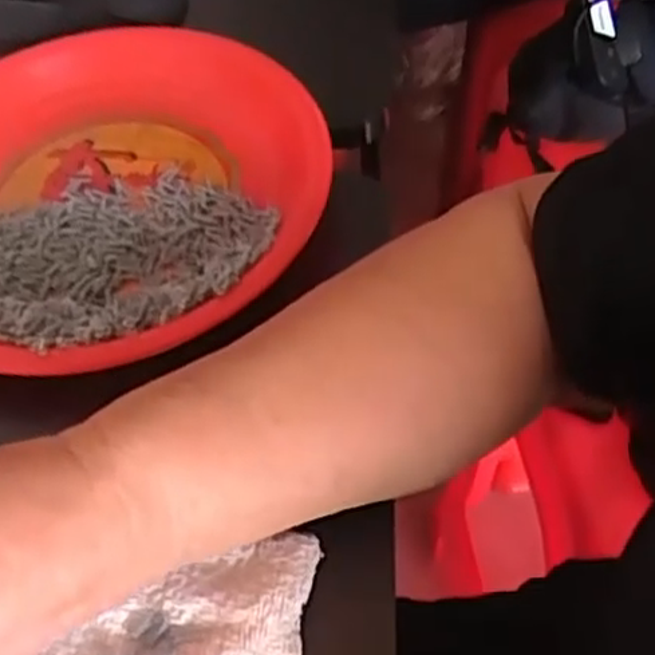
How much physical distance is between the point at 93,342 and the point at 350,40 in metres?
0.837

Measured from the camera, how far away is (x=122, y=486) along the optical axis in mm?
235

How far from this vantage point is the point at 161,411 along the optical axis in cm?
25.5

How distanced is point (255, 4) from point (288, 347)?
32.45 inches

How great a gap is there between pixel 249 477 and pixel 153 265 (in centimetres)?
18.3

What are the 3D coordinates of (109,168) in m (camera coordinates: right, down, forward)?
(-0.117, -0.085, 0.470)

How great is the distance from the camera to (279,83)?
0.461 meters

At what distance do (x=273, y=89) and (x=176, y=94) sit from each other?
0.066 meters

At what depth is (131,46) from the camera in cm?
49.8

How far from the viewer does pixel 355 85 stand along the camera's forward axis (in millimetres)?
1239

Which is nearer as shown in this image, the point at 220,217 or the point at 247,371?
the point at 247,371

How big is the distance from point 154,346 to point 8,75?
21.1 cm

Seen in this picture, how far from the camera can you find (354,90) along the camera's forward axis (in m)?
1.250

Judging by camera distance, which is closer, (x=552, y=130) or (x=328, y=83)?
(x=552, y=130)

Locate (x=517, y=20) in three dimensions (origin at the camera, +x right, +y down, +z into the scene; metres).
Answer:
(0.258, -0.416, 1.184)

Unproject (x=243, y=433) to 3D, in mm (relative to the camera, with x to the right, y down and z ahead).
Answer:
(-25, 31, 265)

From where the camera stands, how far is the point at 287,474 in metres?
0.276

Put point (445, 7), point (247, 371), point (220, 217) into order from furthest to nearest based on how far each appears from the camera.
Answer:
1. point (445, 7)
2. point (220, 217)
3. point (247, 371)

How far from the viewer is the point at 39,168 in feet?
1.574

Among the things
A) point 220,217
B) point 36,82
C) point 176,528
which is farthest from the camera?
point 36,82

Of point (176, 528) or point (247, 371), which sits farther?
point (247, 371)

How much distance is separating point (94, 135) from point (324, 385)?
26.6 cm

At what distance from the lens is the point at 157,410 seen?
0.256m
